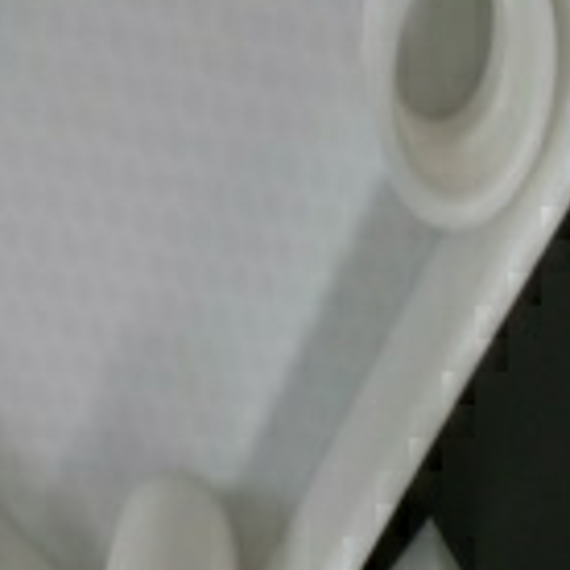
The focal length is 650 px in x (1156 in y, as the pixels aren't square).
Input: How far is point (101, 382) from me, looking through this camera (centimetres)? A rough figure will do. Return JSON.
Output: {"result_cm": 16}
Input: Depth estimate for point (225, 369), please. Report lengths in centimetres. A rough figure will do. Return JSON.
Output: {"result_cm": 16}
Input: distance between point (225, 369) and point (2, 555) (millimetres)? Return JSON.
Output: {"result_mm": 63}
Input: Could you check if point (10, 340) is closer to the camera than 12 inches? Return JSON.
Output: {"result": true}
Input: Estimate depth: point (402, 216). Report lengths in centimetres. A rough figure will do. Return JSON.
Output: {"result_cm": 15}
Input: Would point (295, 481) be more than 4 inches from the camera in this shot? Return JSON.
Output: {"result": true}
